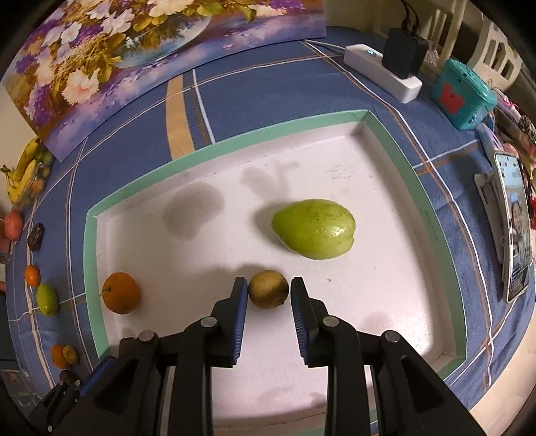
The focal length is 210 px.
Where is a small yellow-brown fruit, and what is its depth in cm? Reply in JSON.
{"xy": [269, 293], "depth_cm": 11.6}
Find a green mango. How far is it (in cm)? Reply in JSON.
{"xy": [313, 228], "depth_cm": 11.3}
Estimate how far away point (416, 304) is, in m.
0.121
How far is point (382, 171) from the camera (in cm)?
15.3
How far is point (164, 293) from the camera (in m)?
0.146
